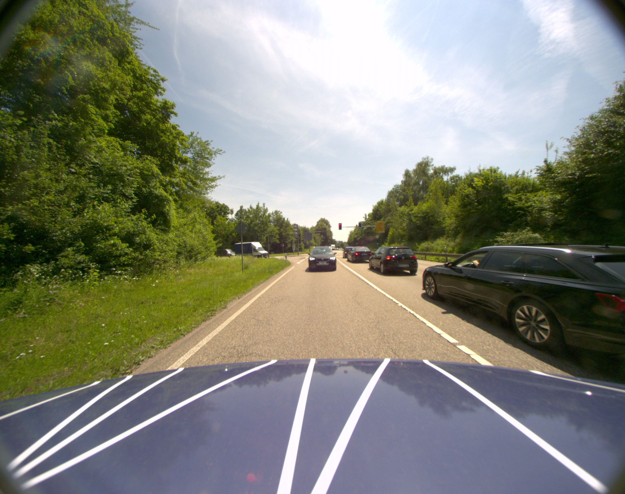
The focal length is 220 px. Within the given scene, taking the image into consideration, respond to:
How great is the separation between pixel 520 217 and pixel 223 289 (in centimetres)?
2066

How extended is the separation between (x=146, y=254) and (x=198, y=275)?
10.5ft

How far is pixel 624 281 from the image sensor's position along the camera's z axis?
3257mm

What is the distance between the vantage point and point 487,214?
1862 centimetres

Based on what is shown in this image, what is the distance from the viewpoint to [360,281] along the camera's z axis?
33.5 ft

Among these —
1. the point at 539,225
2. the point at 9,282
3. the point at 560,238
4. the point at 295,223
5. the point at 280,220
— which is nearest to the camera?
the point at 9,282

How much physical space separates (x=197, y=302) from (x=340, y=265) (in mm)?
13291

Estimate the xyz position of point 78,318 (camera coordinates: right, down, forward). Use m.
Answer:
(-5.38, 1.59, 5.03)

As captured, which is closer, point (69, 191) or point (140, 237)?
point (69, 191)

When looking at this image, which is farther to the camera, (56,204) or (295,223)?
(295,223)

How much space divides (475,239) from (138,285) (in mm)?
23763

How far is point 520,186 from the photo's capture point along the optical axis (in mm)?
18097

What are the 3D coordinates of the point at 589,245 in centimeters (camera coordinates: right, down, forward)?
(1390, -21, 1107)

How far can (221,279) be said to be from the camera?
11.2 metres

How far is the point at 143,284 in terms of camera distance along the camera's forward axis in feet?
25.9

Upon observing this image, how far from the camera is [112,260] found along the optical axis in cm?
768

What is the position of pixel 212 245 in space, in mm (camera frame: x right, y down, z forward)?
(-8044, -274, 17473)

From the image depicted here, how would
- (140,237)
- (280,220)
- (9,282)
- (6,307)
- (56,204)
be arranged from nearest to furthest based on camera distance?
(6,307) → (9,282) → (56,204) → (140,237) → (280,220)

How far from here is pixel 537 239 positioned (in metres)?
13.5

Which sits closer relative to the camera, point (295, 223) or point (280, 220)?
point (295, 223)

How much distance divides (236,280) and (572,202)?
58.8 ft

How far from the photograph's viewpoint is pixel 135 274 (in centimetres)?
840

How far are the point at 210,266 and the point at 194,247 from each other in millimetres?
1479
